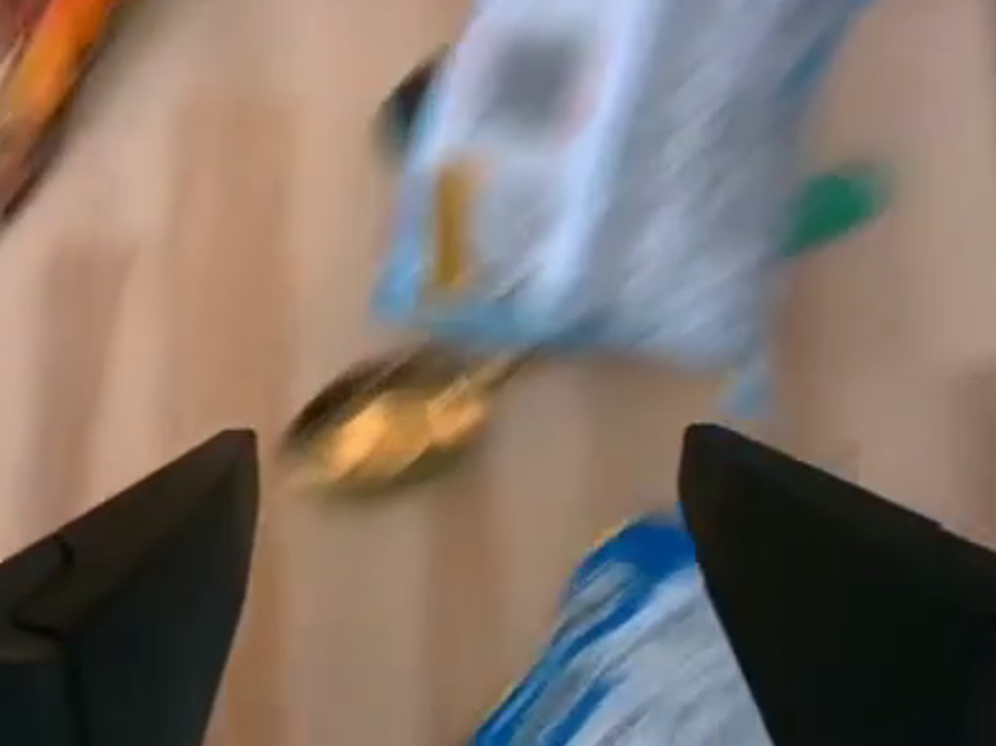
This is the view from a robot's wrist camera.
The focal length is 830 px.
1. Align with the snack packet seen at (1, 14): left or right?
Left
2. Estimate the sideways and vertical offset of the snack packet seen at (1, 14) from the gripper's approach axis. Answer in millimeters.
Left by 140 mm / up by 57 mm
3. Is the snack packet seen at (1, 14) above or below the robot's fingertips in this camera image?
Above
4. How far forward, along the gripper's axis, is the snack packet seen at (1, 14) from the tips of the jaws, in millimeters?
188 mm
